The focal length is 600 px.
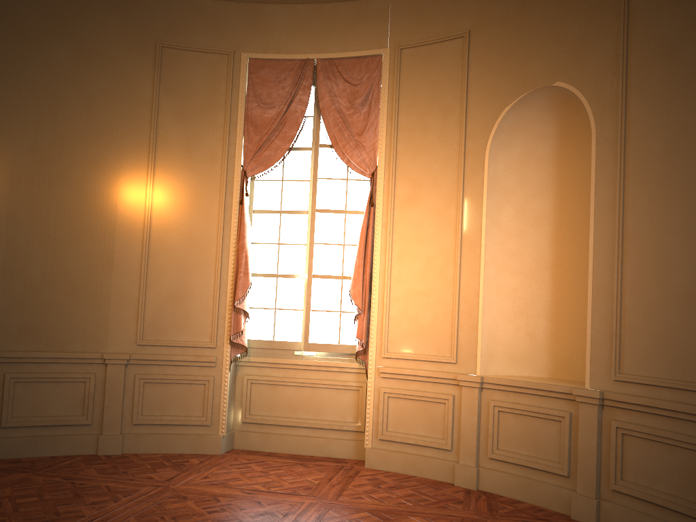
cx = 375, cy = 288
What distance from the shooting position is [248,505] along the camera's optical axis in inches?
161

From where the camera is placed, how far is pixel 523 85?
187 inches

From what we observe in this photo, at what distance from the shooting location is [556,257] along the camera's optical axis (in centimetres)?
494

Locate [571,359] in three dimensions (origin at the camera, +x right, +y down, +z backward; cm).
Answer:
(155, 56, -478)

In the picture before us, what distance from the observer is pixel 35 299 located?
516 centimetres

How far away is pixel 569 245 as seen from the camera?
192 inches

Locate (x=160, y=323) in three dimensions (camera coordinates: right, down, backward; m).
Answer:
(-1.97, 0.31, -5.51)

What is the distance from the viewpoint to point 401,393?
5.18m

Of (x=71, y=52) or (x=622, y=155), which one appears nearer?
(x=622, y=155)

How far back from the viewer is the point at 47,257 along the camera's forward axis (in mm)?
5211

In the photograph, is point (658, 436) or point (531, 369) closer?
point (658, 436)

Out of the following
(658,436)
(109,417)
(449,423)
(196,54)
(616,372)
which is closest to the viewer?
(658,436)

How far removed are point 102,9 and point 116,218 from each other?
1.90 m

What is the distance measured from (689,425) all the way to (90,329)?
4737mm

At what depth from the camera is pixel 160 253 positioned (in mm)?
5540

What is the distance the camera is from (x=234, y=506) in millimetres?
4047

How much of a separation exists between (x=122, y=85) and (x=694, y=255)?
4.91m

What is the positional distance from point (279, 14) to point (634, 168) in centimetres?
365

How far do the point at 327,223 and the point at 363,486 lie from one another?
241cm

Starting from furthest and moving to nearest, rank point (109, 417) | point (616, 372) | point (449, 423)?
point (109, 417) → point (449, 423) → point (616, 372)

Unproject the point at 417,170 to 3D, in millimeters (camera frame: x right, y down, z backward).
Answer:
(367, -1040, -5284)

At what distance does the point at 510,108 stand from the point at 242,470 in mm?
3674
